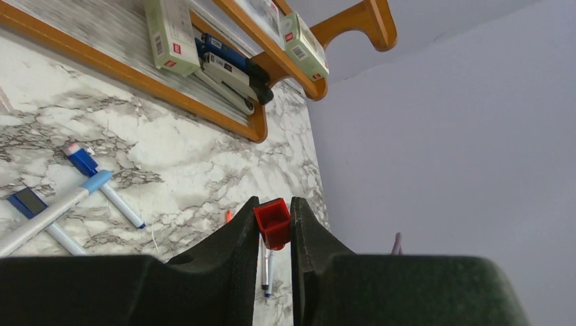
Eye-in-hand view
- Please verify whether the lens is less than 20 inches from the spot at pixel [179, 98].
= yes
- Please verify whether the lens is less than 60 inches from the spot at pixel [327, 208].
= yes
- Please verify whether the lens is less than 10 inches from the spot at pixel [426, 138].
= no
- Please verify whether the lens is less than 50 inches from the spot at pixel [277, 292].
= yes
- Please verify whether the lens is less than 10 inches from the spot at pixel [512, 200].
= no
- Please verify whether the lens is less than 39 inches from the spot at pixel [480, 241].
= yes
